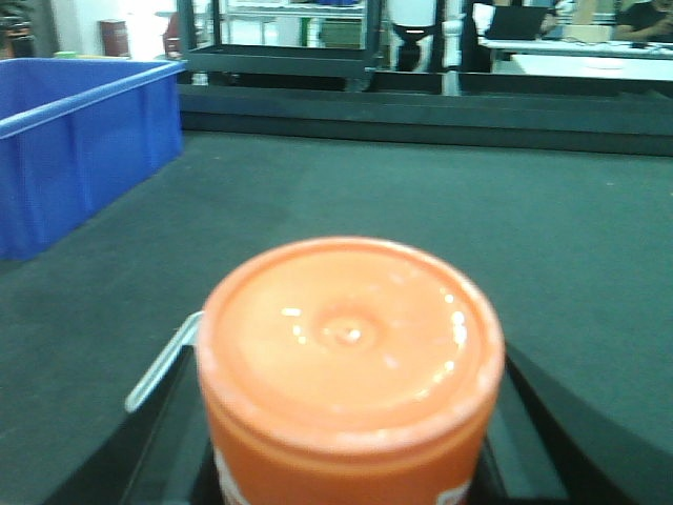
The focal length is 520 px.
farther object (the conveyor at pixel <442, 190> | point <211, 246>) ... conveyor at pixel <442, 190>
Euclidean distance the orange capacitor at pixel <348, 338> to the conveyor at pixel <442, 190> (centimetres) ... 79.3
depth reading for the orange capacitor at pixel <348, 338> (centimetres) ... 7.9
spatial distance point <211, 246> to point <593, 380> (centimetres) ... 45.9
point <593, 380> depth from viewpoint (centimetres) ... 46.0
point <40, 92>/point <473, 425> closer to camera ... point <473, 425>
point <274, 238> depth estimate (centimetres) ... 70.2
